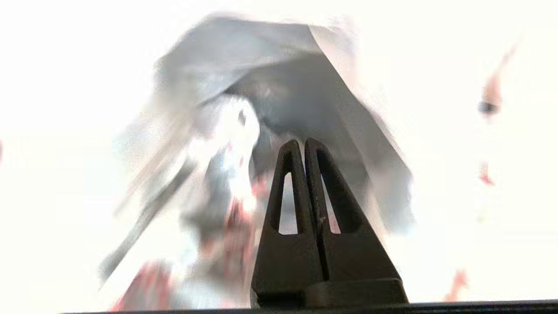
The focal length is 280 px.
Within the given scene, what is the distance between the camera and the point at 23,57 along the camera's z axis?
0.372 m

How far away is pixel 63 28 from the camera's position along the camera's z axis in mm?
368

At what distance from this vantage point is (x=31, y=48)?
14.61 inches
